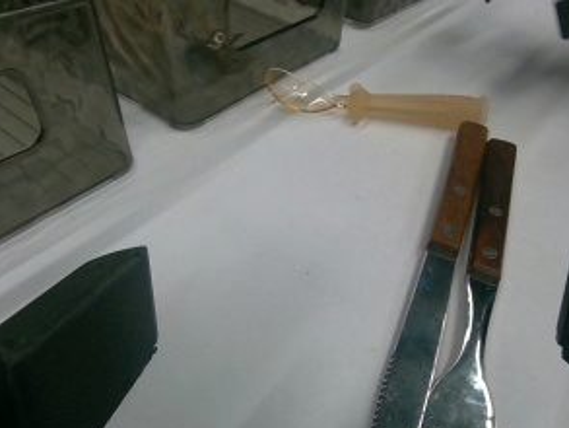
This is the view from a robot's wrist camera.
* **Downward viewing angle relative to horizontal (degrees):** 46
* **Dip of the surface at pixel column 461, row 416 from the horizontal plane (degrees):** 7
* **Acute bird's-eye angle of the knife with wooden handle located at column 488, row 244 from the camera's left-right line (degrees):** 66
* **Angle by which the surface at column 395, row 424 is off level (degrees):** 1
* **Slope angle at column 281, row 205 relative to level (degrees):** 0
